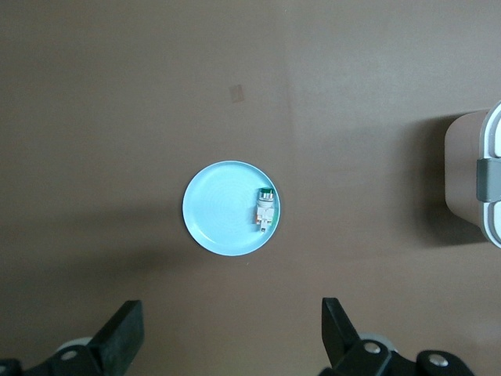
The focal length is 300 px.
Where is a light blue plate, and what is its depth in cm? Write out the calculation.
Position in the image: (220, 200)
Edge pixels: (197, 174), (265, 242)
Apparent size = √((265 - 197)² + (242 - 174)²) = 96 px
Physical size ≈ 18.4 cm
Depth = focal length × physical size / apparent size = 300 × 18.4 / 96 = 57.5 cm
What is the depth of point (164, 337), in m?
0.635
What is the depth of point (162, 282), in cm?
61.5
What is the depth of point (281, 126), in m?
0.567
